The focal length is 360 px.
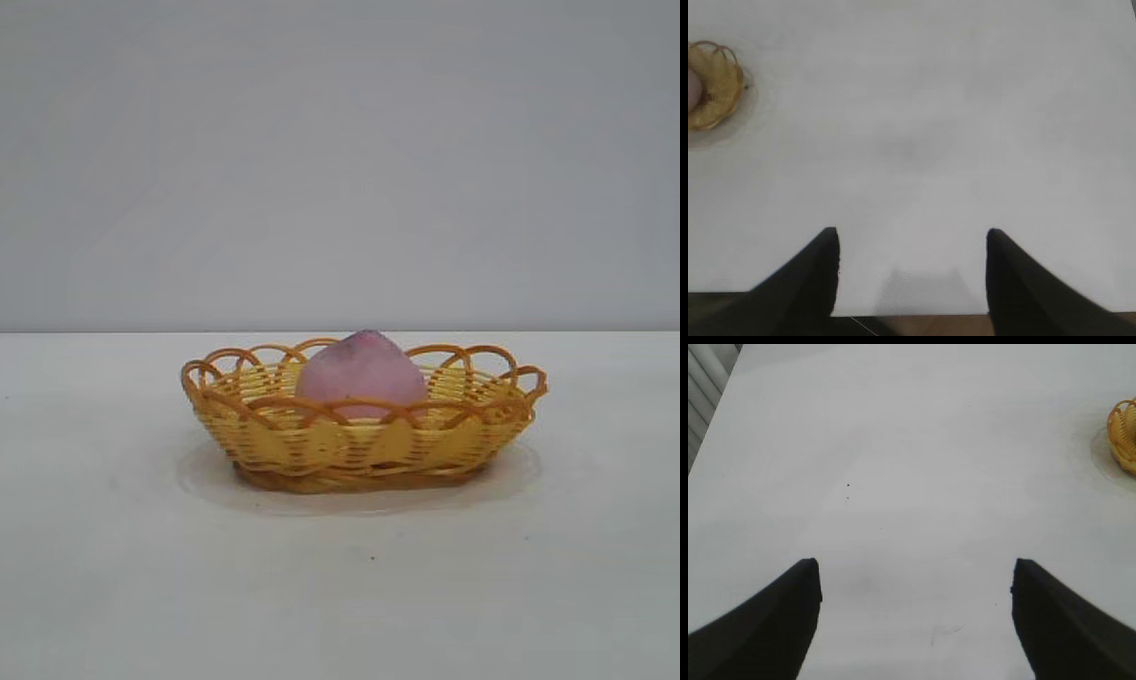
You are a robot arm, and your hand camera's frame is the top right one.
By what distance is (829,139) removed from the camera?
40.4 centimetres

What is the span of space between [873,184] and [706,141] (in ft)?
0.644

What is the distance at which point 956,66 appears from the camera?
1.438 ft

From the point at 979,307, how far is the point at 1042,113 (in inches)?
8.71

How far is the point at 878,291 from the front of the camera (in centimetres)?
34.4

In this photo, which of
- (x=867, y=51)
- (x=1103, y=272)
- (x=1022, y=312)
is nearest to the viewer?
(x=1022, y=312)

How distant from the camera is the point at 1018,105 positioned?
0.416 meters

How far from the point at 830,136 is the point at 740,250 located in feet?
0.485

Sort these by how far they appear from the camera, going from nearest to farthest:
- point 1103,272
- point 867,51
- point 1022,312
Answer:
point 1022,312
point 1103,272
point 867,51

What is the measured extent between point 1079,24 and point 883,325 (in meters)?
0.419

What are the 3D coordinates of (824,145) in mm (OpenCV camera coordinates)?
(-100, -17, 402)

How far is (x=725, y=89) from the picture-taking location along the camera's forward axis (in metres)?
0.407

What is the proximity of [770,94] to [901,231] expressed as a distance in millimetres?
228

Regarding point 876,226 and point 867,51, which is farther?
point 867,51

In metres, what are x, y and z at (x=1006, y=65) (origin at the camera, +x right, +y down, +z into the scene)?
(0.112, -0.115, 0.437)

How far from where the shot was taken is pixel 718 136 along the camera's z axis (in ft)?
1.341

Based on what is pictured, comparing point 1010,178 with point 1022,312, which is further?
point 1010,178

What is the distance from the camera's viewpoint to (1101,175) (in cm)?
38.3

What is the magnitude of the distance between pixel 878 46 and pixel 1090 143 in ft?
0.897

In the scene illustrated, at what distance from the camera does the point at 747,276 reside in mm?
352

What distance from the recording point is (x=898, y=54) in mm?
447

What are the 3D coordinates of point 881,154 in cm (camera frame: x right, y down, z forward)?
(-3.6, -0.6, 39.6)

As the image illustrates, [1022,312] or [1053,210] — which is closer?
[1022,312]
